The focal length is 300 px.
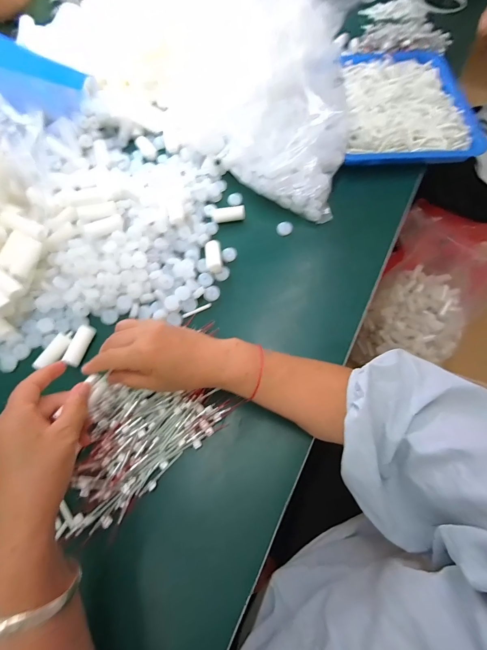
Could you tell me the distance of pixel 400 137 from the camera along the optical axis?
1.632 ft

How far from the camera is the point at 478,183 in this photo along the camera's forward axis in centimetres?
72.6

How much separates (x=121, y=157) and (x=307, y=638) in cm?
70.1

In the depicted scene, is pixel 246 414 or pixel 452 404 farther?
pixel 246 414

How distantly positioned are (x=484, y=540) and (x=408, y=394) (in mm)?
123

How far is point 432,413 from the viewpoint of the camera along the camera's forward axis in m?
0.284

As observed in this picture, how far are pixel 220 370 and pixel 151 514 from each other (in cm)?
16.8

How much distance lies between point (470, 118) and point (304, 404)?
0.583 metres

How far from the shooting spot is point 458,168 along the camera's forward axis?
2.450ft

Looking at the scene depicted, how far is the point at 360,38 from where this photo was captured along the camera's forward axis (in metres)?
0.713

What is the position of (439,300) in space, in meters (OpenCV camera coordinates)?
(0.568, -0.071, 0.881)

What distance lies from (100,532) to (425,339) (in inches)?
33.76

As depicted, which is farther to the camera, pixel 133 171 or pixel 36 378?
pixel 133 171

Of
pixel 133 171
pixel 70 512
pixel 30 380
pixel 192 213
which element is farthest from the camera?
pixel 133 171

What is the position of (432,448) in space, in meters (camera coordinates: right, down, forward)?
(0.163, 0.107, 0.262)

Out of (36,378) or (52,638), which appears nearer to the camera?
(52,638)

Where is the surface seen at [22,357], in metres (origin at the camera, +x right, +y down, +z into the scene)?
(-0.287, 0.042, 0.394)

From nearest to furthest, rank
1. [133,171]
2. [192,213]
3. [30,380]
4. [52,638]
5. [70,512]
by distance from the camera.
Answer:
[52,638], [30,380], [70,512], [192,213], [133,171]

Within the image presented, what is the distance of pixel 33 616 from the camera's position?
0.677ft

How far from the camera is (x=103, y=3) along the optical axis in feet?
1.948

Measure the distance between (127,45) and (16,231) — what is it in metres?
0.449

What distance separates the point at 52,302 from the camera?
413 millimetres

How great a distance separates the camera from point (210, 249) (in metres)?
0.441
